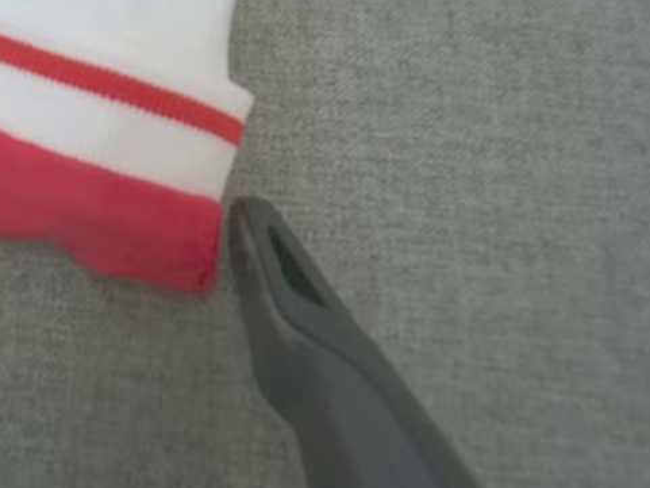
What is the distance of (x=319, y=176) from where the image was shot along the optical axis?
0.106 metres

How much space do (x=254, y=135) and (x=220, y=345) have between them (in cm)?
3.2

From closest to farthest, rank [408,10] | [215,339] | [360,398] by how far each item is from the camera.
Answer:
1. [360,398]
2. [215,339]
3. [408,10]

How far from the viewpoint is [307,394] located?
0.081 meters

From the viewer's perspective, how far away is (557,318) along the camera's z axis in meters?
0.110

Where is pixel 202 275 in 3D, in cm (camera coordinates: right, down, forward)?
(-1.7, 0.5, 9.4)

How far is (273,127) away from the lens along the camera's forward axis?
0.350 ft

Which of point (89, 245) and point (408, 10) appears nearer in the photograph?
point (89, 245)

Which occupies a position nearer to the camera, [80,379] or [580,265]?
[80,379]

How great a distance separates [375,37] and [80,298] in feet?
0.212

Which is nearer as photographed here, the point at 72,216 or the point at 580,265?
the point at 72,216

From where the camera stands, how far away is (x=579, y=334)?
0.362 feet

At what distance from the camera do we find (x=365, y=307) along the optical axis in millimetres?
103

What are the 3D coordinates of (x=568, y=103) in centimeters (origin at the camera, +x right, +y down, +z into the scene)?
(3.8, -2.3, 12.0)

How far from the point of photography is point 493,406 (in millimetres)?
105

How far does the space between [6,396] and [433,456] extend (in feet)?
0.183

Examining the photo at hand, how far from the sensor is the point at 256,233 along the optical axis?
0.094m

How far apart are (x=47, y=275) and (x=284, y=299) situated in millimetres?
35

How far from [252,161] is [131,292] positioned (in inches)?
1.08

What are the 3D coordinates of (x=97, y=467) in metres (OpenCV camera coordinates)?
(-0.030, 0.031, 0.091)

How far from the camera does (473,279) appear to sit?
0.355 feet

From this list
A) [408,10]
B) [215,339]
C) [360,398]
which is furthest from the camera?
[408,10]
